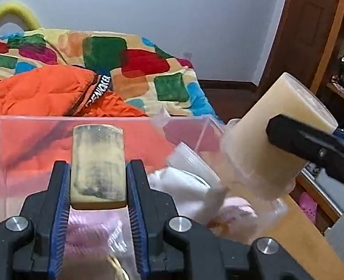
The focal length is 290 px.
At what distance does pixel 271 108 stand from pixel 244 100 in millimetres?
2388

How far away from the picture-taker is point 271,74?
2.451 metres

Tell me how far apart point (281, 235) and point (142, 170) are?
0.982ft

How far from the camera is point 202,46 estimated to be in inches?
85.67

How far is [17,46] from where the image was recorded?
844mm

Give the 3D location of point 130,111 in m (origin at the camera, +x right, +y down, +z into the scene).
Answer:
(-0.071, -0.050, 0.497)

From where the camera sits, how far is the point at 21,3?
4.461 feet

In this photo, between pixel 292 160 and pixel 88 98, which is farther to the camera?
pixel 88 98

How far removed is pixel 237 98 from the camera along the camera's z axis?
244.3 cm

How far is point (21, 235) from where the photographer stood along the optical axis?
6.9 cm

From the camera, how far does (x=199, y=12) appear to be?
1968 mm

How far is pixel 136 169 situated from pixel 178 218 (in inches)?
1.37

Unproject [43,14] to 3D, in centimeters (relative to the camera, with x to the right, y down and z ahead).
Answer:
(-74.3, -73.9, 147.0)

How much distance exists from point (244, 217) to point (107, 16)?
172.1 cm

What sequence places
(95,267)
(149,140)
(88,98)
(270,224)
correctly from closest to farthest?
(95,267), (270,224), (149,140), (88,98)

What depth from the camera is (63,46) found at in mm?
925

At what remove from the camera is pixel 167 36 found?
1.977 meters

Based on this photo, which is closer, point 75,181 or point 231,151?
point 75,181

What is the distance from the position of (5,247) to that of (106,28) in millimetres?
1860

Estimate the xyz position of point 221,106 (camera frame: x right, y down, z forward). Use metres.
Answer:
(0.394, -0.251, 2.246)

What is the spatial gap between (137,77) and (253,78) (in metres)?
2.062

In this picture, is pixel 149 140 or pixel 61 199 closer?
pixel 61 199

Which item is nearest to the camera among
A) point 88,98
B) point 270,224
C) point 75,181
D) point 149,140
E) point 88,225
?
point 75,181
